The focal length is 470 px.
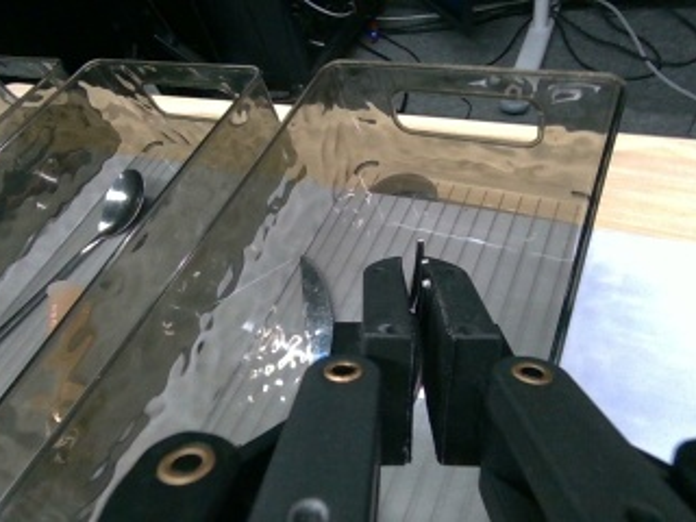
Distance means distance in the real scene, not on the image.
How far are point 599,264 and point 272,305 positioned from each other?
17.2 centimetres

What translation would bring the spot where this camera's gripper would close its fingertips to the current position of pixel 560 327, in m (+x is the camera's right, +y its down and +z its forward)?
(0.051, 0.013, 0.026)

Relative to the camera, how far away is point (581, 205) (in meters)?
0.25

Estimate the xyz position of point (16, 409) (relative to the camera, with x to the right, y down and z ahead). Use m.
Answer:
(-0.130, 0.058, 0.188)

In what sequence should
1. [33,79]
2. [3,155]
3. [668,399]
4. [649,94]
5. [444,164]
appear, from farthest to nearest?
1. [649,94]
2. [33,79]
3. [3,155]
4. [444,164]
5. [668,399]

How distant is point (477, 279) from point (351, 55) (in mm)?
1506

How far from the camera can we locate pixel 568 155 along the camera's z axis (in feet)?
0.77

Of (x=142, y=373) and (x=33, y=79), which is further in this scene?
(x=33, y=79)

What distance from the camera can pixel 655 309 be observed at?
21.1 cm

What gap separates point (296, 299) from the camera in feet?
0.88

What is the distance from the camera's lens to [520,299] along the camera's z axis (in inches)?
9.13

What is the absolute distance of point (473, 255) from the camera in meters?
0.25

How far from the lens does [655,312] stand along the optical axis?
21.0 centimetres

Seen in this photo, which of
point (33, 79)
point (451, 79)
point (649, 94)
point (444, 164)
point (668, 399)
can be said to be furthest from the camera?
point (649, 94)

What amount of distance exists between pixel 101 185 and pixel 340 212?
0.669 ft

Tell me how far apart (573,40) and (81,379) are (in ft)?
5.09

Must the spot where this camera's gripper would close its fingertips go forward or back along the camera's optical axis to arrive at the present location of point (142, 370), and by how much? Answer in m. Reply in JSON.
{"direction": "forward", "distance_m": 0.086}

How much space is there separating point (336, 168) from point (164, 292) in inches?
5.51

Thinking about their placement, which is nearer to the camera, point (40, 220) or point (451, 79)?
point (451, 79)

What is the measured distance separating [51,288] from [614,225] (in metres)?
0.35

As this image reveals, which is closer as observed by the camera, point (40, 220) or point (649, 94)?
point (40, 220)

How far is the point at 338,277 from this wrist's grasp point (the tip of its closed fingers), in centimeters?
15.8

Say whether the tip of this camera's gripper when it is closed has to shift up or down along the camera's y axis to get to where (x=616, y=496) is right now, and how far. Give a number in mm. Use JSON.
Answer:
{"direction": "down", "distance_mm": 17}

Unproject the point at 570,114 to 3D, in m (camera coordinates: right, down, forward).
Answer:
(0.104, -0.068, 0.216)

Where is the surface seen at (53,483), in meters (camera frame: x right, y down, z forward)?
(-0.106, 0.080, 0.172)

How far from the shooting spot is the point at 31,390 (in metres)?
0.19

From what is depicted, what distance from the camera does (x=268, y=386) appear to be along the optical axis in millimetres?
242
